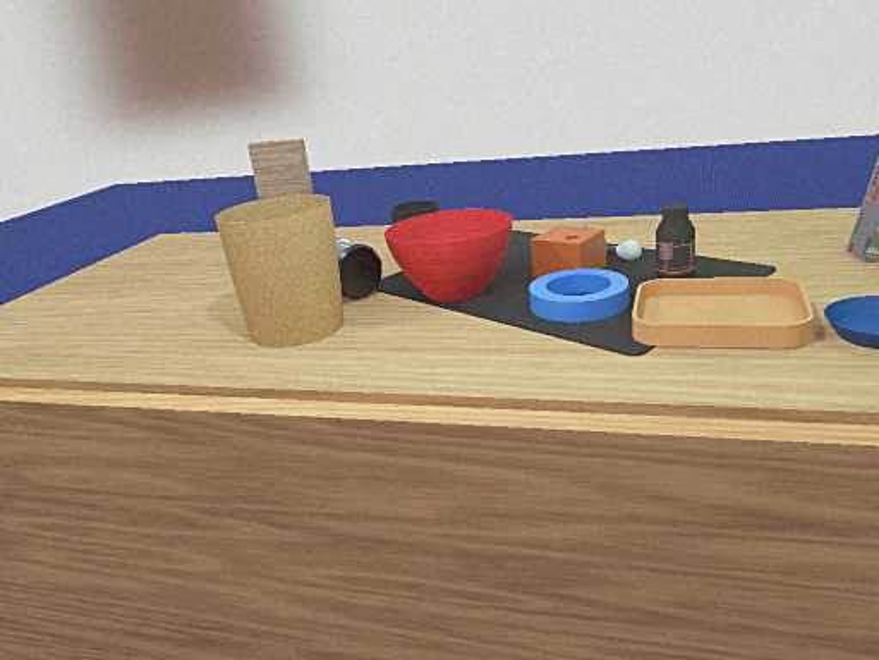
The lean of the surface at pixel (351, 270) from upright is 0 degrees.
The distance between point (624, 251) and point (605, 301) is 19.4 cm.
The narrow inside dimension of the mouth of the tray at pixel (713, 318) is 13.2 cm.
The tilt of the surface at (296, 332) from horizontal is 85 degrees.
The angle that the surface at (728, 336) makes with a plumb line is 0 degrees.
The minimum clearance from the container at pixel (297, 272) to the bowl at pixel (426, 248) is 6.3 cm.
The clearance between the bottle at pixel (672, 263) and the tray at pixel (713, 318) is 3.1 cm.
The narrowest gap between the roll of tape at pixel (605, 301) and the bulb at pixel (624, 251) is 9.6 cm.
